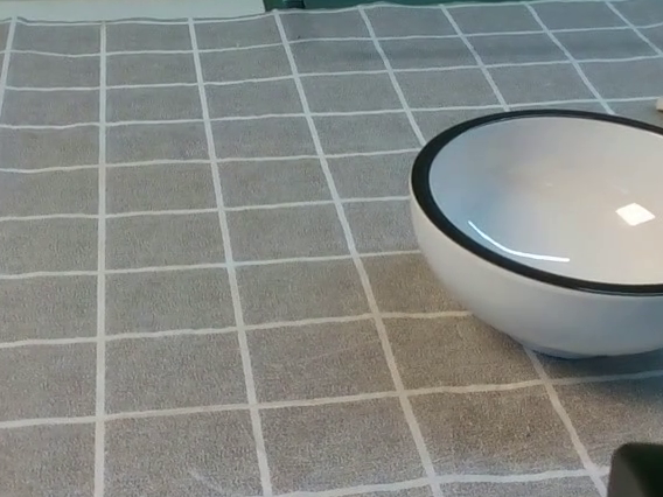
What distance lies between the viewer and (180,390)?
333 millimetres

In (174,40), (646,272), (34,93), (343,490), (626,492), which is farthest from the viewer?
(174,40)

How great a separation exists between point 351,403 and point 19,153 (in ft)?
0.676

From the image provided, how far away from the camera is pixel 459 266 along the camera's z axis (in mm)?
320

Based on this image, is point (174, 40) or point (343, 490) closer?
point (343, 490)

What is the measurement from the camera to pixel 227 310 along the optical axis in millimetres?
368

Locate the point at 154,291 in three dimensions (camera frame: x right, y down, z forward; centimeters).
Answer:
(-6.3, 1.5, 37.5)

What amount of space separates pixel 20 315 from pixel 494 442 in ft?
0.542

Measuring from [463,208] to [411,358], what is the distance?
0.181ft

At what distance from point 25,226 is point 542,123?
7.86 inches

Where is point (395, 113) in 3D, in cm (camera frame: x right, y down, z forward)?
(3.0, -6.4, 50.0)

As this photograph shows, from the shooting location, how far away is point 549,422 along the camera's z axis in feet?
1.085

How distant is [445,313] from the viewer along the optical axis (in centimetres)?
37.3

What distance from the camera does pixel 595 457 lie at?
0.319 m

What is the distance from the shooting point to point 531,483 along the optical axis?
1.018 ft

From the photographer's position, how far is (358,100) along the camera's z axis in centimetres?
50.8

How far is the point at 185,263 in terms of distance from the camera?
0.391 meters

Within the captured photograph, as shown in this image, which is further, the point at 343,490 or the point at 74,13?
the point at 74,13

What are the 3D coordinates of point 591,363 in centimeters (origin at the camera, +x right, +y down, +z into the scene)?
(8.6, 3.8, 35.5)

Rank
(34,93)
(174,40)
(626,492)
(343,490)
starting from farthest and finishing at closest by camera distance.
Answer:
1. (174,40)
2. (34,93)
3. (343,490)
4. (626,492)

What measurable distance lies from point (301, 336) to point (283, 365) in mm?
16

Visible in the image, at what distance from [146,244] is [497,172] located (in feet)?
0.440

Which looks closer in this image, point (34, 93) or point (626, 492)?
point (626, 492)
